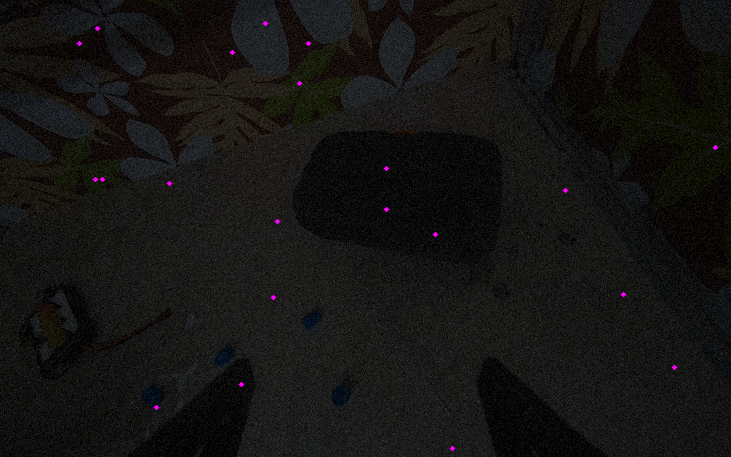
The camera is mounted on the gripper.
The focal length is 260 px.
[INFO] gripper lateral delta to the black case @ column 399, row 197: Right 3.7 cm.
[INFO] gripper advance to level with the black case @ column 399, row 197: 20.9 cm.
